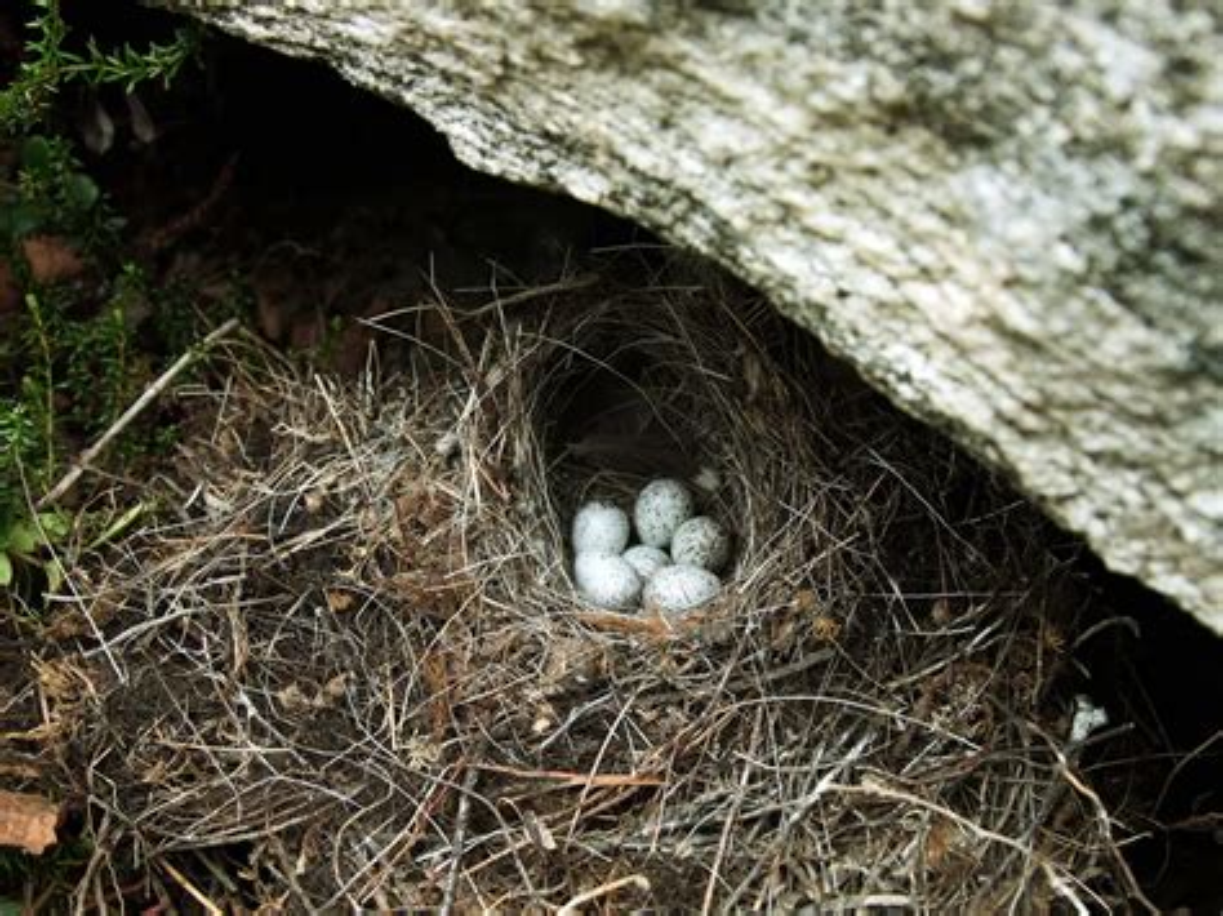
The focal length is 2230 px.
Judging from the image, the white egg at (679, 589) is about 0.02 metres long.
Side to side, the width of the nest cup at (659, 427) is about 0.09 metres.
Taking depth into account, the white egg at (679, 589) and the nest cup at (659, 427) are 0.06 metres apart.
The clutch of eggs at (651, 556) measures 0.04 metres across.
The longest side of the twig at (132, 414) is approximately 0.07 metres.
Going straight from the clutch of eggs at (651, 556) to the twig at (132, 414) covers 0.15 metres.
